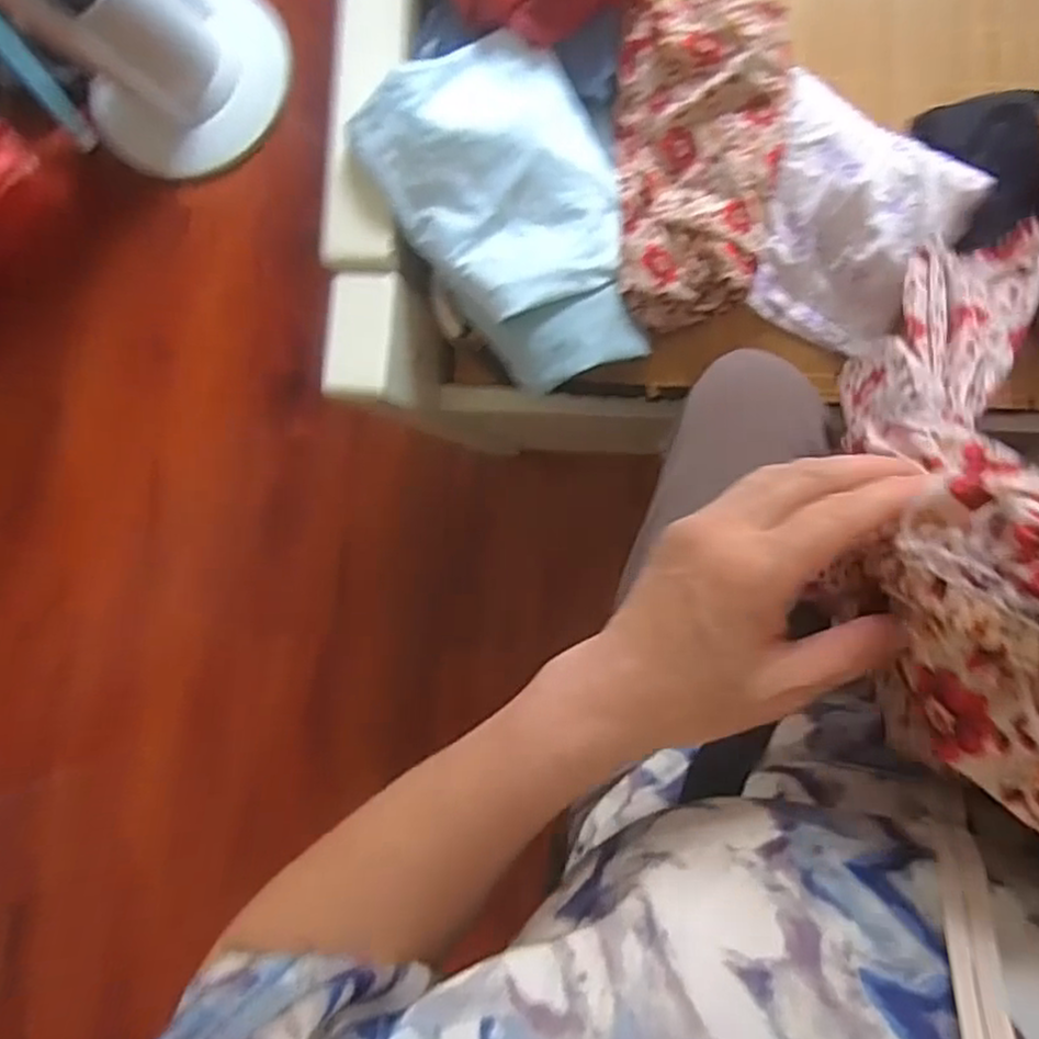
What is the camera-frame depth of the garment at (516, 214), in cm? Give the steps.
Edges: (423, 57), (604, 367)
Real span across the line of sight ~ 27.7 cm
Apparent span = sqrt((604 - 423)**2 + (367 - 57)**2) = 359 px
Focal length ~ 780 px
Depth = focal length * real span / apparent span = 780 * 27.7 / 359 = 60.2 cm
